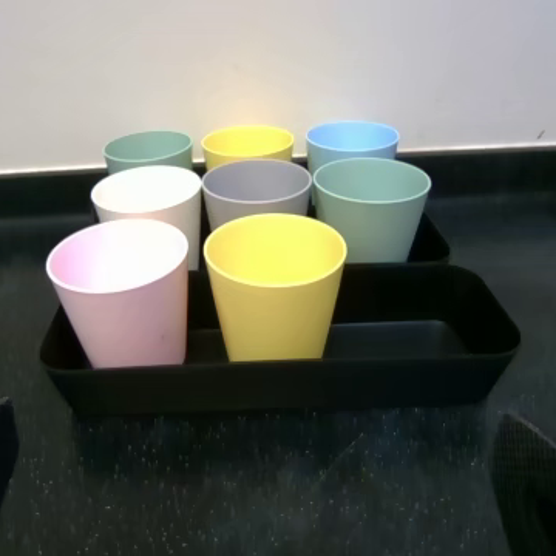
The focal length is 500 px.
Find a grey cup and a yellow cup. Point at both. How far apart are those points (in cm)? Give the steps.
Grey cup: at (249, 186), depth: about 37.4 cm
Yellow cup: at (274, 254), depth: about 30.4 cm
Gap in the image plane: about 5.5 cm
Depth gap = 37.4 - 30.4 = 7.0 cm
Distance = sqrt(gap in the image plane^2 + depth gap^2) = sqrt(5.5^2 + 7.0^2) = 8.9 cm
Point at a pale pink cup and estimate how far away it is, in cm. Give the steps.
Location: (116, 264)
Edge pixels: (117, 221), (117, 366)
Span in pixels = 366 - 221 = 145 px
Real span: about 8.6 cm
Distance = focal length * real span / span in pixels = 500 * 8.6 / 145 = 29.7 cm
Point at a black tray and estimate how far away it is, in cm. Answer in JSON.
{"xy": [425, 332], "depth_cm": 33.1}
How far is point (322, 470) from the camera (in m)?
0.251
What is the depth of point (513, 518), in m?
0.088
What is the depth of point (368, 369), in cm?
25.8
